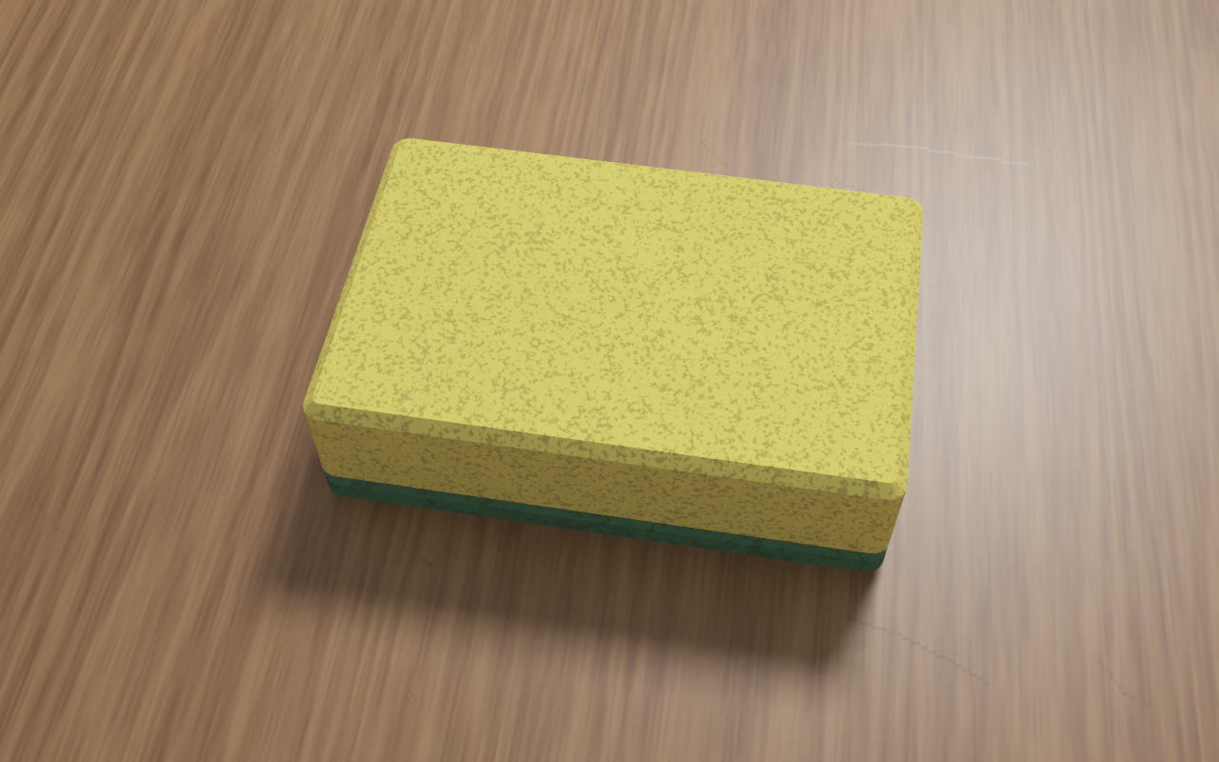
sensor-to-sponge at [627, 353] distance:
24.7 cm
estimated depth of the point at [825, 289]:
25.5 cm
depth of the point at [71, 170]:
31.1 cm
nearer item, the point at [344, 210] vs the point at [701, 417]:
the point at [701, 417]
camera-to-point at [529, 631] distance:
24.8 cm
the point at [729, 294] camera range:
25.4 cm
